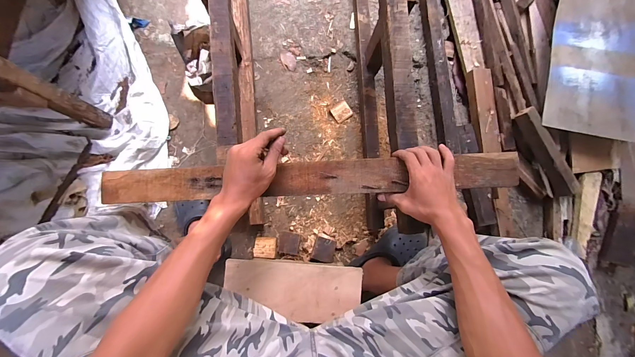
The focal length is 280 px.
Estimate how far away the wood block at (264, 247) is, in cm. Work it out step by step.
Edge pixels: (253, 248), (276, 248)
Real size ≈ 6.8 cm
Size in pixels = 276 - 253 = 23 px
Distance from the camera = focal length · real size / size in pixels = 280 · 6.8 / 23 = 82.8 cm
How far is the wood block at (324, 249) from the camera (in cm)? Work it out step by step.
Edge pixels: (325, 237), (320, 263)
Real size ≈ 7.5 cm
Size in pixels = √((325 - 320)² + (263 - 237)²) = 26 px
Distance from the camera = focal length · real size / size in pixels = 280 · 7.5 / 26 = 80.8 cm
